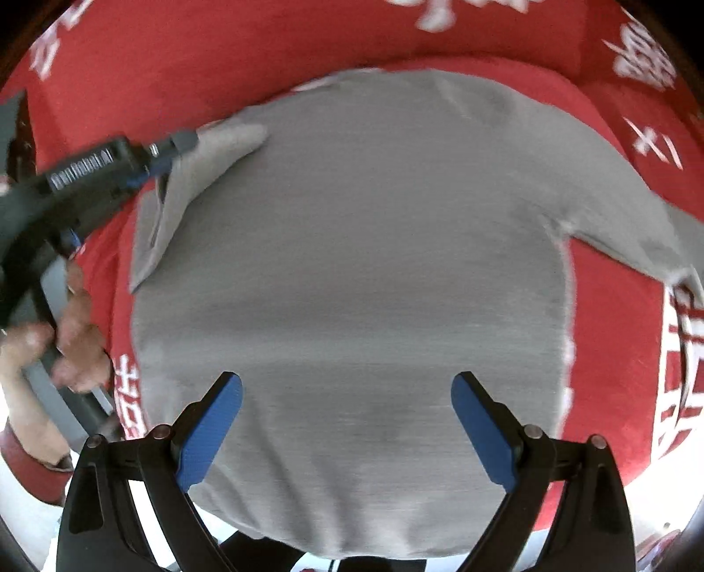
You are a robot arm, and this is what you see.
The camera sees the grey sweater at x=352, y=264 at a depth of 7 inches.
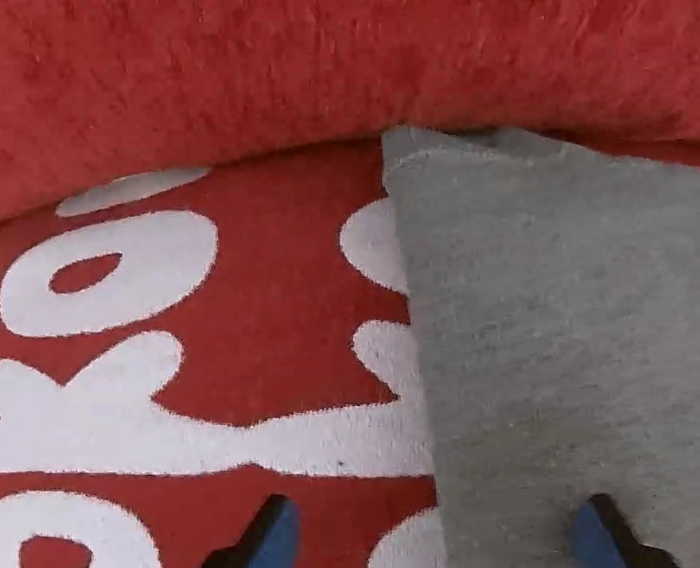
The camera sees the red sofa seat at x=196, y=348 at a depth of 8 inches.
